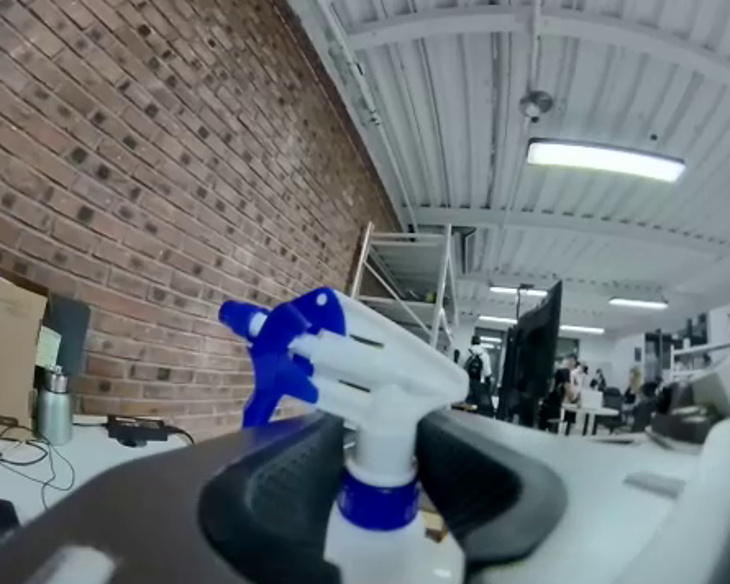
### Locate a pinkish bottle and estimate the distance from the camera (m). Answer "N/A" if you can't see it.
N/A

### Locate a bottle with one point. Answer "N/A" if you can't see it.
355,360

